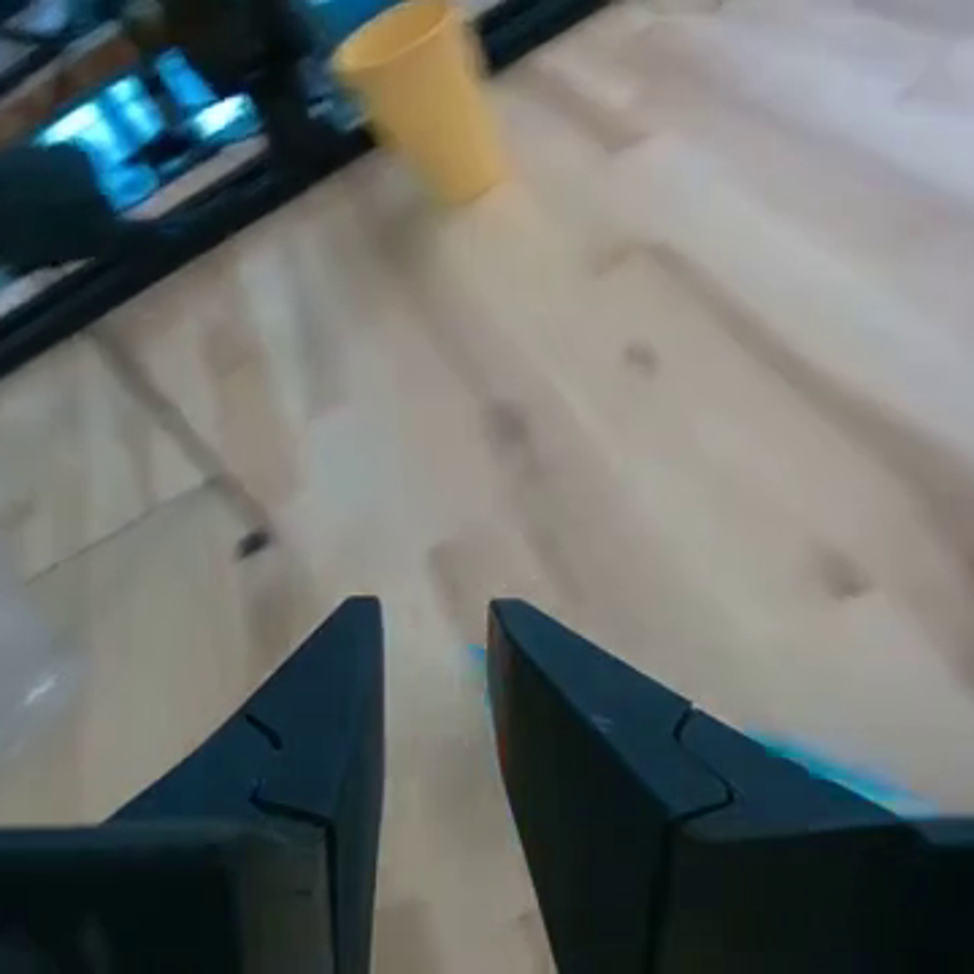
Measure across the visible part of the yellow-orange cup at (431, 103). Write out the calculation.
Actual size ≈ 7.4 cm
Endpoints: (377, 136), (483, 72)
Size in pixels = √((483 − 377)² + (136 − 72)²) = 124 px
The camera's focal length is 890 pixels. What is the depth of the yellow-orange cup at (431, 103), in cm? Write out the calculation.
Depth = focal length × actual size / size in pixels = 890 × 7.4 / 124 = 53.1 cm
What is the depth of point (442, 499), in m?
0.405
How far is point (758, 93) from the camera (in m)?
0.499
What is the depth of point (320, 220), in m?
0.650
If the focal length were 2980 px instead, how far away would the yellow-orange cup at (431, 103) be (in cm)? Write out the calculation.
Depth = focal length × actual size / size in pixels = 2980 × 7.4 / 124 = 177.8 cm
